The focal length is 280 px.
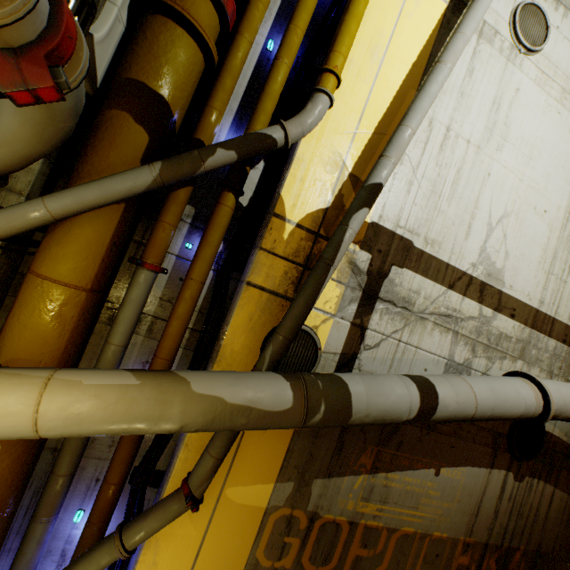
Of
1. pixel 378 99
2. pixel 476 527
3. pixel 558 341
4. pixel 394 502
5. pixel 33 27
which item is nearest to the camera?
pixel 33 27

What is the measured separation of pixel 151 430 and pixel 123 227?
2076 mm

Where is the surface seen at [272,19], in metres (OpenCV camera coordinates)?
(-0.17, -3.73, 4.00)

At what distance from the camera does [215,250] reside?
11.5 ft

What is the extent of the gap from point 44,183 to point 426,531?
7.09 meters

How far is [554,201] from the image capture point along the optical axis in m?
5.04

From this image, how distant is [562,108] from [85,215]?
7.60 metres

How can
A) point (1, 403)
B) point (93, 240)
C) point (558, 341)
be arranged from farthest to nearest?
point (558, 341) > point (93, 240) > point (1, 403)

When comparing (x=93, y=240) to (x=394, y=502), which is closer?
(x=93, y=240)

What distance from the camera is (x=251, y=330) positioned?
3604mm

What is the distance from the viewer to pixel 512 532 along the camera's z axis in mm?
5008

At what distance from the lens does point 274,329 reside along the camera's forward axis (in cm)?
366

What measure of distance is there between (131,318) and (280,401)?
6.55 ft

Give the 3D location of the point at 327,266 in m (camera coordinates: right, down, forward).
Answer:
(0.50, -0.21, 3.35)

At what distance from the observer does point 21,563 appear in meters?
3.03

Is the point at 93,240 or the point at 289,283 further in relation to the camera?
the point at 289,283

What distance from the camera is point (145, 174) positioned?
284 centimetres

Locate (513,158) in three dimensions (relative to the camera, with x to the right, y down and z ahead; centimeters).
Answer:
(379, -211, 473)

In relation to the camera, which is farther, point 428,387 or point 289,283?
point 289,283

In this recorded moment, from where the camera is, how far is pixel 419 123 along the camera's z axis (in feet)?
11.8

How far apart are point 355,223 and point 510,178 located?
3.36m

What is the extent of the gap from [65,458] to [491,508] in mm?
6441

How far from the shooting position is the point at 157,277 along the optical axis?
3.69 metres
